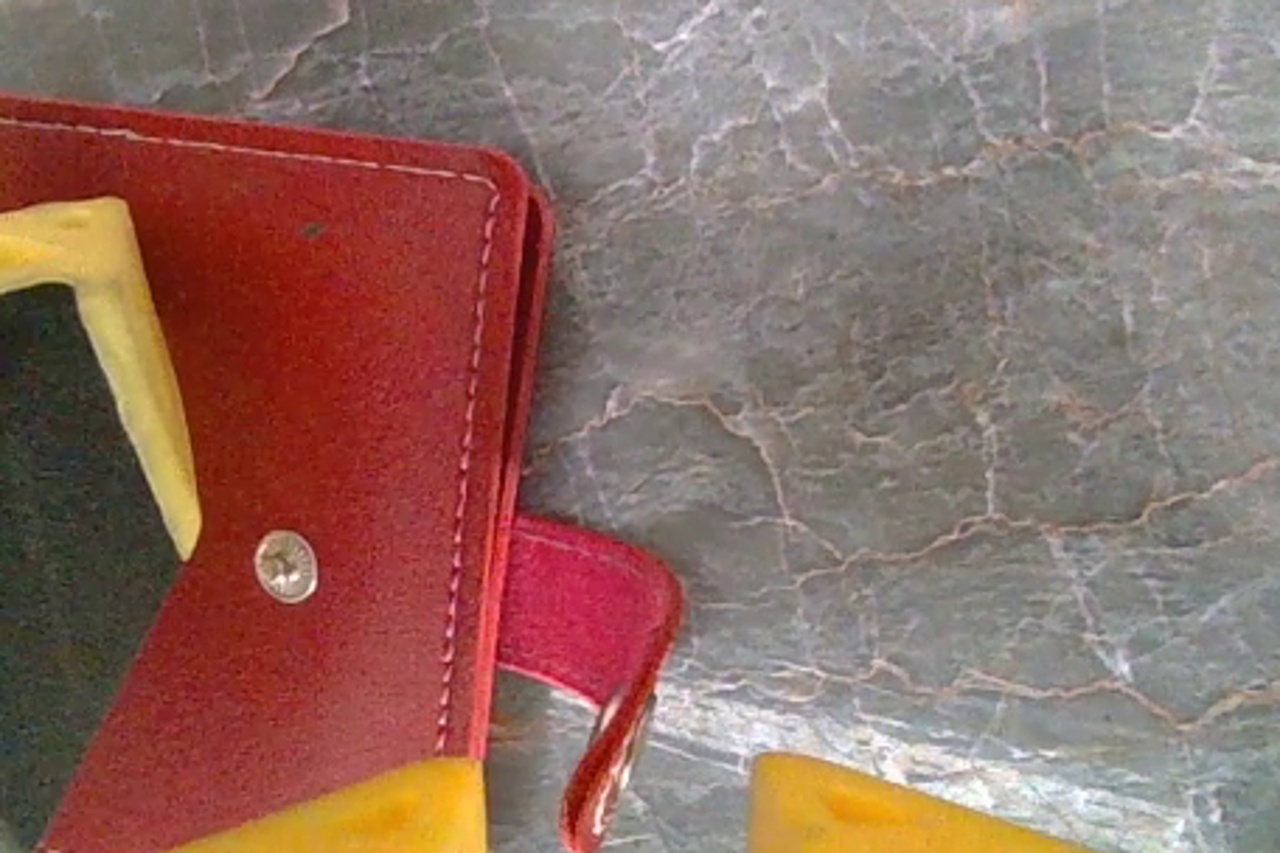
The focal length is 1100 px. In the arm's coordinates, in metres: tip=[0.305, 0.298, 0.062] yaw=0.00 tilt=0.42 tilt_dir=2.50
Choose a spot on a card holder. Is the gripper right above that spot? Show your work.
Card holder: at (335, 349)
Spot straight below the gripper: (737, 613)
Offset right in the picture ≈ -0.043 m
Offset up in the picture ≈ 0.032 m
Picture right, in the arm's axes = (cos(yaw), sin(yaw)) = (cos(0.00), sin(0.00)) = (1.000, 0.000)
Picture up, in the arm's axes = (-sin(yaw), cos(yaw)) = (0.000, 1.000)
Move = offset right × picture right + offset up × picture up = -0.043 × (1.000, 0.000) + 0.032 × (0.000, 1.000) = (-0.043, 0.032) m
Target = tip + move = (0.305, 0.298) + (-0.043, 0.032) = (0.262, 0.330) m
Length of the move = √((-0.043)² + 0.032²) = 0.054 m
Lined up (within 0.02 m)? 0.054 ≥ 0.02, so no
